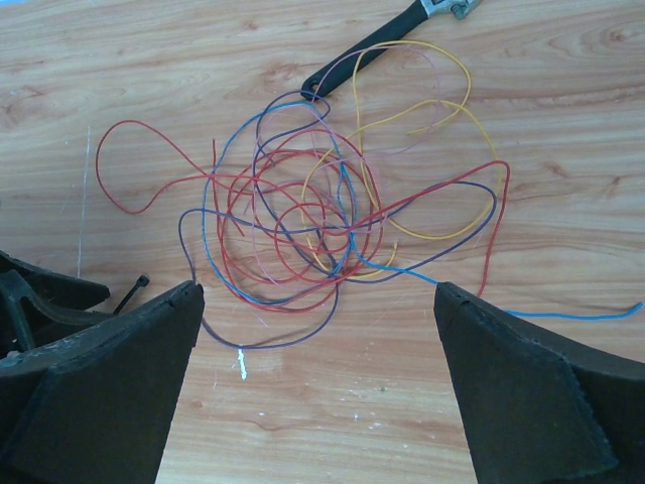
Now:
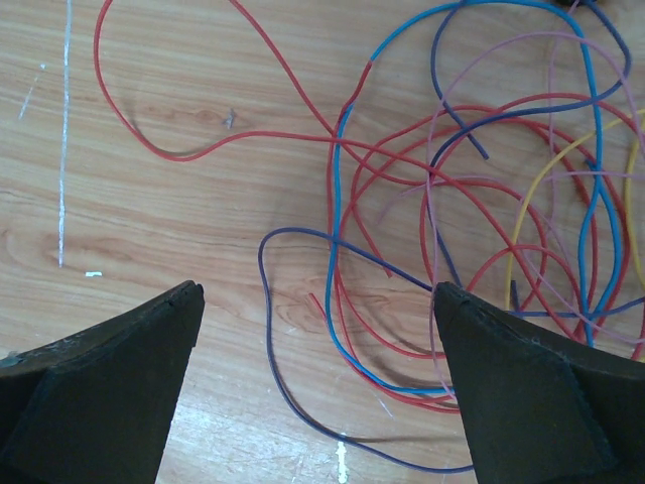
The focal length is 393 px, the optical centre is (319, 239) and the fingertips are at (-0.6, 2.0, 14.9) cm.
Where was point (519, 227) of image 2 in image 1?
[303, 195]
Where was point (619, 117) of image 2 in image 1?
[342, 139]
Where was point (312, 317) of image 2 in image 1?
[215, 278]
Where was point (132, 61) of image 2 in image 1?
[115, 172]
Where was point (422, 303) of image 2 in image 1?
[273, 254]
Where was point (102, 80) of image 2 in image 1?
[102, 184]
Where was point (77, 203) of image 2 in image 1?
[88, 249]
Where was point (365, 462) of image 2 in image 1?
[256, 360]
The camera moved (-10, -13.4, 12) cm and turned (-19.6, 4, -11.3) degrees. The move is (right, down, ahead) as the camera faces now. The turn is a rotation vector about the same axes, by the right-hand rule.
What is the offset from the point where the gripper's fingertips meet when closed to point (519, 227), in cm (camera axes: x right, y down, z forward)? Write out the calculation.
Same point in image 1: (303, 195)
Lens distortion: small
With the camera's turn undone = (303, 195) rotated by (19.6, -4, 11.3) degrees = (296, 42)
Disparity in x = 296 − 519 = -223 px
Pixels from centre = 296 − 319 = -23 px
Depth = (focal length × move right − pixels from centre × move ahead) ÷ disparity = (393 × (-10) − (-23) × 12) ÷ (-223) = (-3930 − (-276)) ÷ (-223) = -3654 ÷ (-223) = 16.4 cm
Right of the camera = (x − centre x) × depth ÷ focal length = (519 − 319) × 16.4 ÷ 393 = 8.3 cm
Down from the camera = (y − centre y) × depth ÷ focal length = (227 − 239) × 16.4 ÷ 393 = -0.5 cm
From the fingertips = (right, down, depth) − fingertips = (8.3, -0.5, 16.4) − (-0.6, 2.0, 14.9) = (8.9, -2.5, 1.5) cm
Between the fingers? no
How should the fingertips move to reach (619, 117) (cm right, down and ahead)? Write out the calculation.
Same point in image 1: (342, 139)
Lens distortion: small
With the camera's turn undone = (342, 139) rotated by (19.6, -4, 11.3) degrees = (353, -18)
Disparity in x = 353 − 619 = -266 px
Pixels from centre = 353 − 319 = 34 px
Depth = (focal length × move right − pixels from centre × move ahead) ÷ disparity = (393 × (-10) − 34 × 12) ÷ (-266) = (-3930 − 408) ÷ (-266) = -4338 ÷ (-266) = 16.3 cm
Right of the camera ≈ 12.6 cm
Down from the camera ≈ -5.1 cm
From the fingertips = (right, down, depth) − fingertips = (12.6, -5.1, 16.3) − (-0.6, 2.0, 14.9) = (13.2, -7.1, 1.4) cm
Between the fingers? no
